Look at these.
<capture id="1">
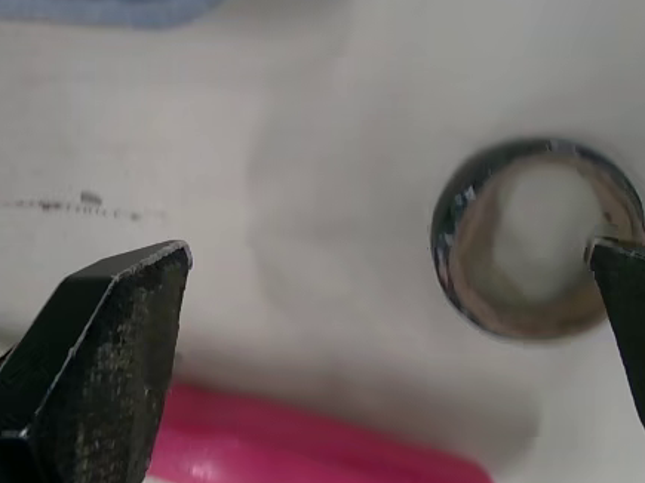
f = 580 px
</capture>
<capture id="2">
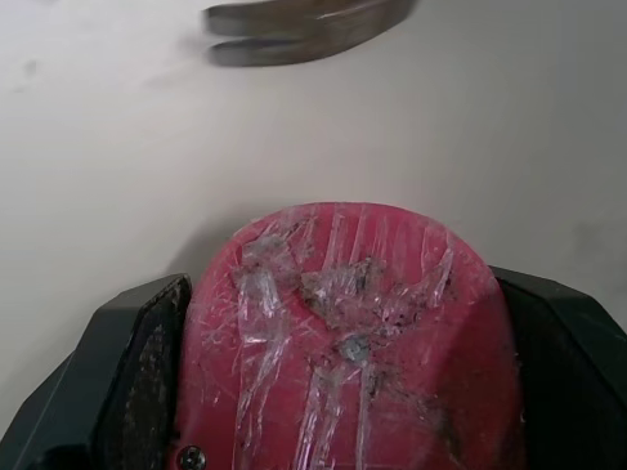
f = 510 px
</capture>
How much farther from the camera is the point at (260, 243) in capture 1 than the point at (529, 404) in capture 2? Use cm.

3.7

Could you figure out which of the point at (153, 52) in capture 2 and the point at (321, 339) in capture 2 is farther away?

point at (153, 52) in capture 2

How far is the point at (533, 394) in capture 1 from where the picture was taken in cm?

12.6

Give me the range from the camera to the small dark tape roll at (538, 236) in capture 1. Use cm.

11.4

